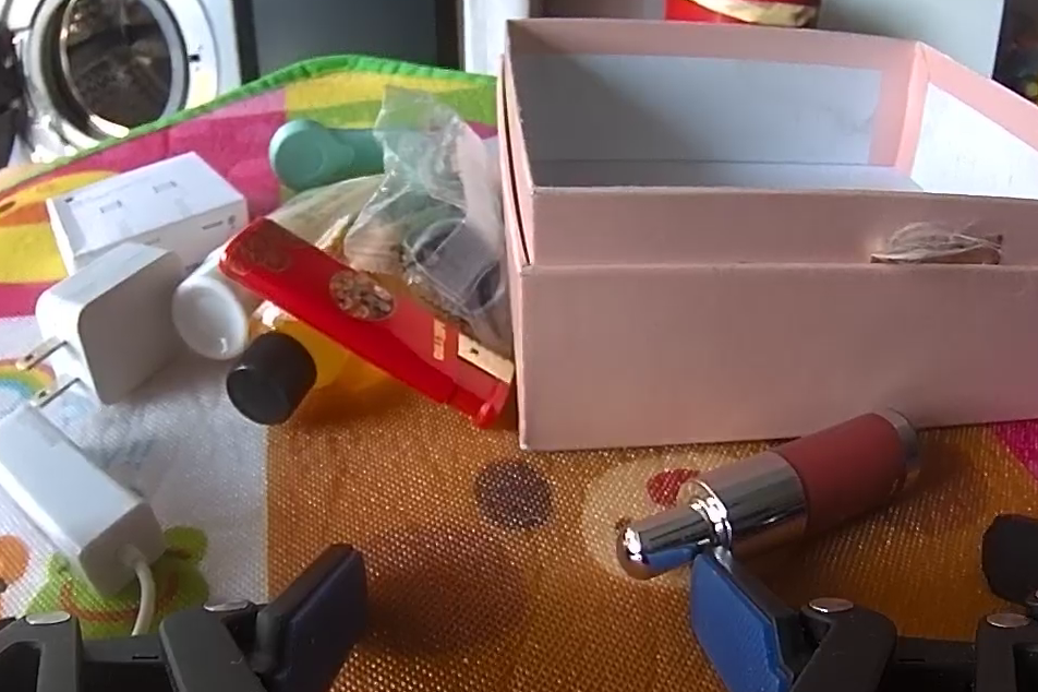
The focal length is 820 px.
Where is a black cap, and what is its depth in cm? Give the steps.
Pixel: (288, 372)
Opposite edges: (242, 416), (299, 343)
Apparent size = sqrt((299 - 242)^2 + (416 - 343)^2) = 93 px
Real size: about 2.4 cm
Depth = focal length * real size / apparent size = 820 * 2.4 / 93 = 21.2 cm
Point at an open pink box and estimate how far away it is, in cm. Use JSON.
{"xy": [839, 329], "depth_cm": 18.2}
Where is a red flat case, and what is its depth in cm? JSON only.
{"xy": [359, 313], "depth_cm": 19.8}
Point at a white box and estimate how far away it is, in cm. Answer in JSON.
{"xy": [146, 218], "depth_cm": 26.4}
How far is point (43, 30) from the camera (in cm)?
120.8
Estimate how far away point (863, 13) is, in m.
1.430
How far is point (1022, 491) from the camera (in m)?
0.183
